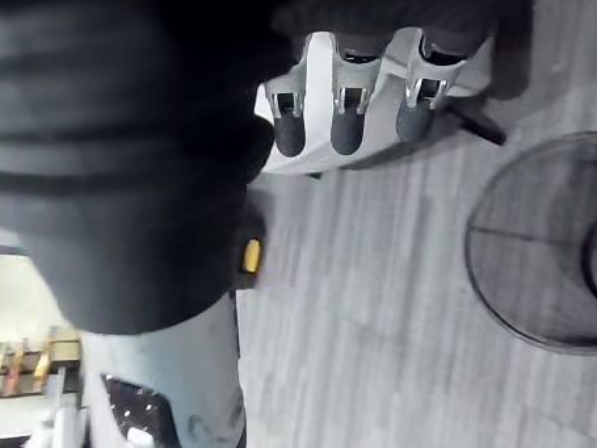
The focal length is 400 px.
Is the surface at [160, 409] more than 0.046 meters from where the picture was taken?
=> Yep
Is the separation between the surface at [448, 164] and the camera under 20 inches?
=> Nope
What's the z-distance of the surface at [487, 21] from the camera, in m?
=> 0.099 meters
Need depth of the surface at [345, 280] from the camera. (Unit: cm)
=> 112.1 centimeters
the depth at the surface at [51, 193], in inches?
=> 2.0 inches
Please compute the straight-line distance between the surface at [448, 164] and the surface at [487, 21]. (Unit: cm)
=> 82.1 centimeters
